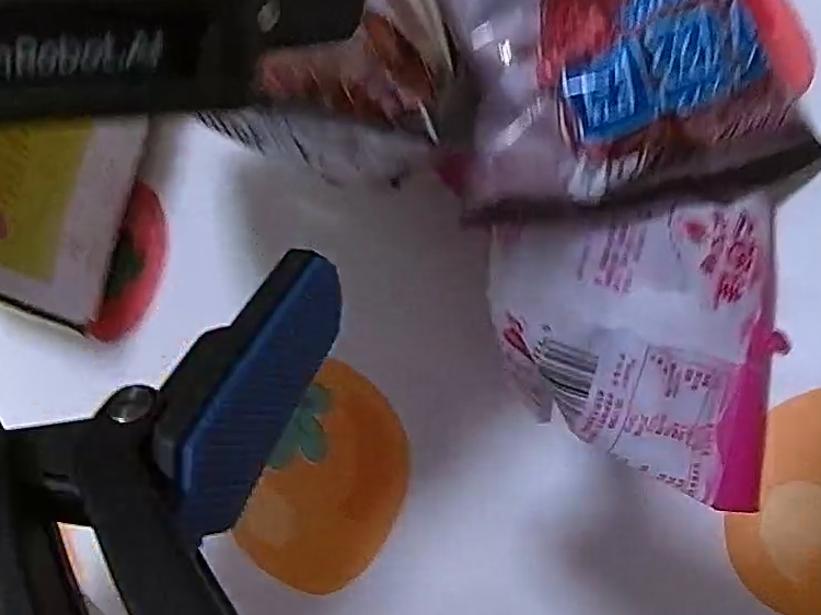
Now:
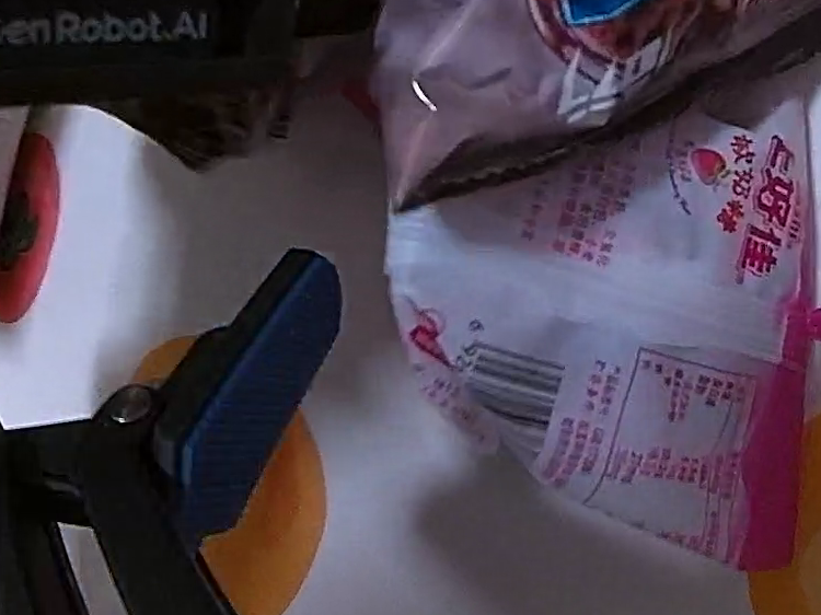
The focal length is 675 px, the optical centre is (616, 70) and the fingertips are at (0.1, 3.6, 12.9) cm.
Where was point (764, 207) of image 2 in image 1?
[733, 259]
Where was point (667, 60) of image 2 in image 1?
[644, 169]
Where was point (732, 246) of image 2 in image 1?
[710, 284]
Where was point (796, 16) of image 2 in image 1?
[766, 154]
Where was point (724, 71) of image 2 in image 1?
[702, 181]
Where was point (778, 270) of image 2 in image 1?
[743, 302]
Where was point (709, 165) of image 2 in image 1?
[696, 230]
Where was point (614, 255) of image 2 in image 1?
[632, 286]
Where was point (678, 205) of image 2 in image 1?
[674, 255]
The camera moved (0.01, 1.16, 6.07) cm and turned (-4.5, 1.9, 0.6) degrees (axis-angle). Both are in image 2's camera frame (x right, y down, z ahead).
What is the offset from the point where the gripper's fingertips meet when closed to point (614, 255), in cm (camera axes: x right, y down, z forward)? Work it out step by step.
Match in image 1: (632, 286)
Lens distortion: too large to triangulate
Depth by eye ≈ 10.5 cm
Right of the camera = (x - centre x) × depth / focal length = (614 - 616) × 10.5 / 675 = 0.0 cm
Down from the camera = (y - centre y) × depth / focal length = (255 - 70) × 10.5 / 675 = 2.9 cm
Offset = (right, down, depth) - fingertips = (0.0, 2.9, 10.5) - (0.1, 3.6, 12.9) = (-0.1, -0.7, -2.4) cm
Between the fingers? maybe
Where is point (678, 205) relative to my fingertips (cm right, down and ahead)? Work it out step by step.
Match in image 1: (674, 255)
Lens distortion: too large to triangulate
Depth by eye ≈ 11.2 cm
Right of the camera = (x - centre x) × depth / focal length = (678 - 616) × 11.2 / 675 = 1.0 cm
Down from the camera = (y - centre y) × depth / focal length = (205 - 70) × 11.2 / 675 = 2.2 cm
Offset = (right, down, depth) - fingertips = (1.0, 2.2, 11.2) - (0.1, 3.6, 12.9) = (0.9, -1.4, -1.7) cm
Between the fingers? maybe
